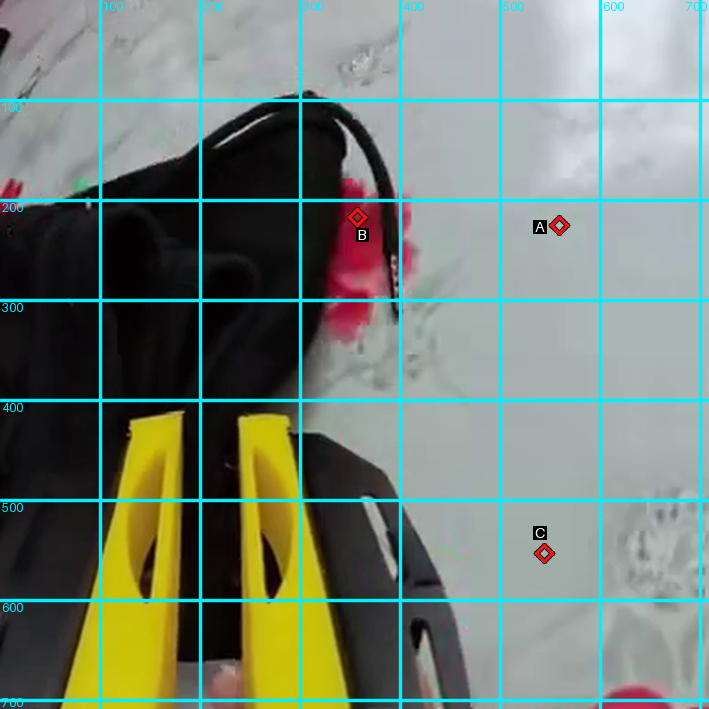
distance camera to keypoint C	14.8 cm.
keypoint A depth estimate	18.1 cm.
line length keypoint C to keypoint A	10.8 cm.
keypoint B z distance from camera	21.2 cm.
